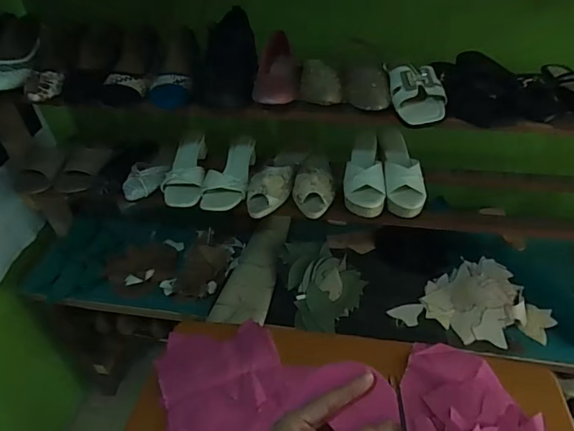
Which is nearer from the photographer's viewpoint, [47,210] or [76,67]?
[76,67]

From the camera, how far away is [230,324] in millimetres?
925

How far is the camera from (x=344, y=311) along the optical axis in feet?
3.334

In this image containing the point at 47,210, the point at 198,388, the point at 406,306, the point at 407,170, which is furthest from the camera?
the point at 47,210

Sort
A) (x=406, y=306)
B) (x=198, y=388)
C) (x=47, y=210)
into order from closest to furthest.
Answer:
(x=198, y=388) → (x=406, y=306) → (x=47, y=210)

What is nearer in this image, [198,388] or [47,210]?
[198,388]

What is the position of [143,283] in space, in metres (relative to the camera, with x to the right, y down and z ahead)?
(-0.347, 0.164, 1.096)

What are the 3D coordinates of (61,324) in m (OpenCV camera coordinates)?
(-0.607, 0.295, 1.220)

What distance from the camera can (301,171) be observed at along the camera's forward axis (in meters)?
0.956

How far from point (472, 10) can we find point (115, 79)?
0.784 metres

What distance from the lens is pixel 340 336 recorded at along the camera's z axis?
97.0 centimetres

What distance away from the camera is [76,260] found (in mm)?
1134

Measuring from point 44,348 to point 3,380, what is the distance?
12.6cm

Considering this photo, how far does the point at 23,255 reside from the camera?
1.185 meters

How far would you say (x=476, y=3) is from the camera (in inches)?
39.75

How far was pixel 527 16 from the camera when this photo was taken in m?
0.997

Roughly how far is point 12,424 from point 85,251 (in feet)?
1.630

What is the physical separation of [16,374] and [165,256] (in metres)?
0.491

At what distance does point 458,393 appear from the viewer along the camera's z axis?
0.778 m

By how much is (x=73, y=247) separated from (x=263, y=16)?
72.3cm

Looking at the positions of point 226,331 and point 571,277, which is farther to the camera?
point 571,277

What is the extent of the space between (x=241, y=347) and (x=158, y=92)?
492 millimetres

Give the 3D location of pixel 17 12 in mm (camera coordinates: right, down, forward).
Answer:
(-651, -490, 1092)
